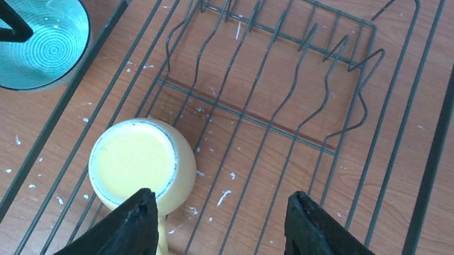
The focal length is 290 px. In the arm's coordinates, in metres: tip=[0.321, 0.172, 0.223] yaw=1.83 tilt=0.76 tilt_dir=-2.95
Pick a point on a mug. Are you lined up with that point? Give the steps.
Mug: pixel (140, 153)
Going straight down, the gripper lands at: (213, 190)
Gap right in the picture ≈ -0.050 m
Gap up in the picture ≈ 0.026 m
Picture right, in the arm's axes = (cos(yaw), sin(yaw)) = (cos(1.83), sin(1.83)) = (-0.256, 0.967)
Picture up, in the arm's axes = (-sin(yaw), cos(yaw)) = (-0.967, -0.256)
Move = gap right × picture right + gap up × picture up = -0.050 × (-0.256, 0.967) + 0.026 × (-0.967, -0.256) = (-0.012, -0.055) m
Goal = tip + move = (0.321, 0.172) + (-0.012, -0.055) = (0.309, 0.117) m
Length of the move = √((-0.012)² + (-0.055)²) = 0.056 m
Lined up (within 0.02 m)? 0.056 ≥ 0.02, so no
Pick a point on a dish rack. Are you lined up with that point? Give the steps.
Dish rack: pixel (299, 60)
Going straight down, the gripper lands at: (213, 190)
Gap right in the picture ≈ 0.101 m
Gap up in the picture ≈ 0.145 m
Picture right, in the arm's axes = (cos(yaw), sin(yaw)) = (cos(1.83), sin(1.83)) = (-0.256, 0.967)
Picture up, in the arm's axes = (-sin(yaw), cos(yaw)) = (-0.967, -0.256)
Move = gap right × picture right + gap up × picture up = 0.101 × (-0.256, 0.967) + 0.145 × (-0.967, -0.256) = (-0.166, 0.061) m
Goal = tip + move = (0.321, 0.172) + (-0.166, 0.061) = (0.155, 0.233) m
Length of the move = √((-0.166)² + 0.061²) = 0.177 m
Lined up (within 0.02 m)? 0.177 ≥ 0.02, so no
